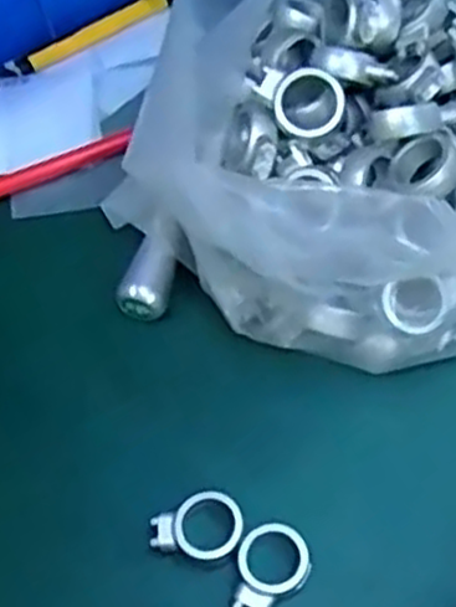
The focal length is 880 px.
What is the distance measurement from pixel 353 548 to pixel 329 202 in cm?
12.9

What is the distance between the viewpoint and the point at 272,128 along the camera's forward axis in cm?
32.2

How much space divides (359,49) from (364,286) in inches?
3.49

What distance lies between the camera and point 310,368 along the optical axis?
14.39 inches

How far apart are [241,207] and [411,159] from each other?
0.213 ft

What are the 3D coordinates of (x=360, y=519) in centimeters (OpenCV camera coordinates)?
(5.1, 8.2, 33.1)

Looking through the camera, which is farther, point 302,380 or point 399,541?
point 302,380

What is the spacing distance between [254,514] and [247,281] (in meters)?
0.09

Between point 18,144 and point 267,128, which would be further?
point 18,144

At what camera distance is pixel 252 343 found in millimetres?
371

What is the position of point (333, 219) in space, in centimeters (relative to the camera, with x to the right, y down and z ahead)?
(3.8, -3.1, 31.7)

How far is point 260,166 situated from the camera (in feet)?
1.04

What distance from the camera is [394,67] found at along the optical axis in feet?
1.09

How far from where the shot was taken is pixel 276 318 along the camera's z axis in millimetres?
356

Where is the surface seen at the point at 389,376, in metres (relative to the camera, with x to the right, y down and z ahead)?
(0.066, 0.030, 0.355)

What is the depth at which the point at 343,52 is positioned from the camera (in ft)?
1.07

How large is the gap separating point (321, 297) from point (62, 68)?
218 millimetres

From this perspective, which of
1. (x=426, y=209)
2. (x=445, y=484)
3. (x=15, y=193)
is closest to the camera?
(x=426, y=209)

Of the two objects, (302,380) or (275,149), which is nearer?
(275,149)

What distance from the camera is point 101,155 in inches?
16.89

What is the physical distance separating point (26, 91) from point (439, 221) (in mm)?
240

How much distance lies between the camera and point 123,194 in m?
0.39

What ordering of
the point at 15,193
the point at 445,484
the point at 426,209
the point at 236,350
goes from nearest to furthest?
the point at 426,209, the point at 445,484, the point at 236,350, the point at 15,193
